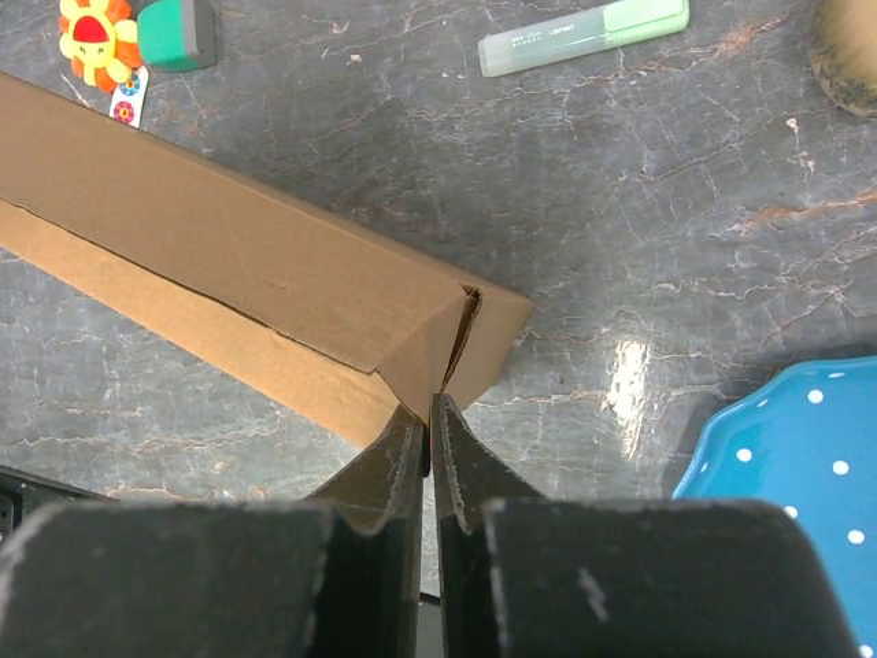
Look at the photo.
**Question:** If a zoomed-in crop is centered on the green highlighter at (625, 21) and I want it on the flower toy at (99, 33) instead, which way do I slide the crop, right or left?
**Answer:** Left.

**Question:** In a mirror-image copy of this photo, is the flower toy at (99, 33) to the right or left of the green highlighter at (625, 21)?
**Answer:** Right.

